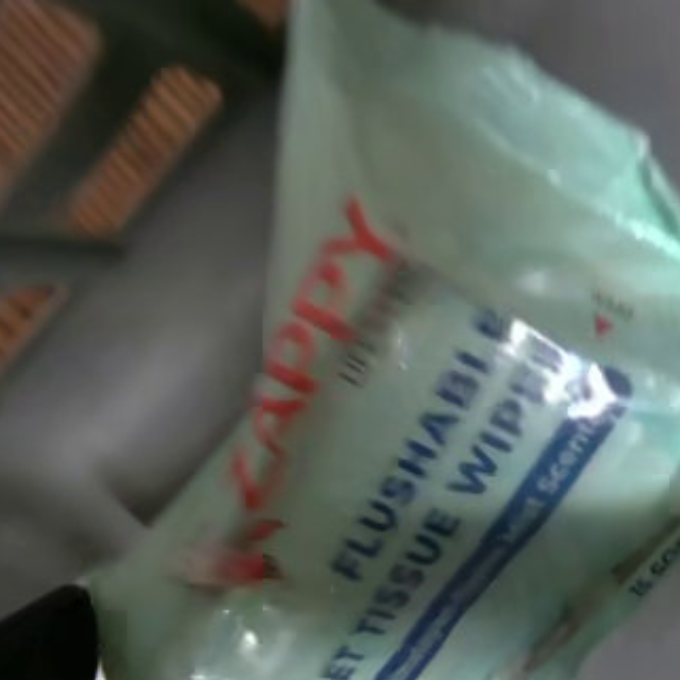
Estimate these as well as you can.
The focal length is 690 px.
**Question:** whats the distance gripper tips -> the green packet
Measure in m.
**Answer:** 0.043 m

